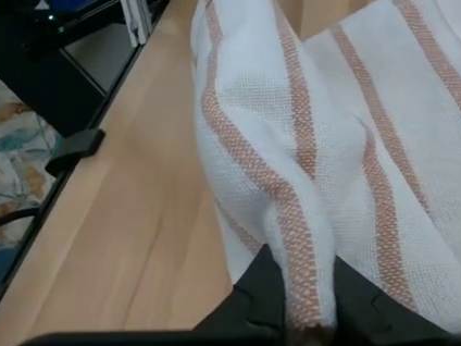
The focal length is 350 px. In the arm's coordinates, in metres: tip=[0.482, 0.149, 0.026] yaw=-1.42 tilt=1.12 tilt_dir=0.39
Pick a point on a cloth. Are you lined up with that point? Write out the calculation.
Cloth: pixel (405, 148)
Spot straight below the gripper: (301, 257)
Error right in the picture ≈ 0.041 m
Error up in the picture ≈ 0.054 m
Picture right, in the arm's axes = (cos(yaw), sin(yaw)) = (cos(-1.42), sin(-1.42)) = (0.150, -0.989)
Picture up, in the arm's axes = (-sin(yaw), cos(yaw)) = (0.989, 0.150)
Move = error right × picture right + error up × picture up = 0.041 × (0.150, -0.989) + 0.054 × (0.989, 0.150) = (0.060, -0.032) m
New position = tip + move = (0.482, 0.149) + (0.060, -0.032) = (0.542, 0.117) m
Length of the move = √(0.060² + (-0.032)²) = 0.068 m
Lined up (within 0.02 m)? 0.068 ≥ 0.02, so no
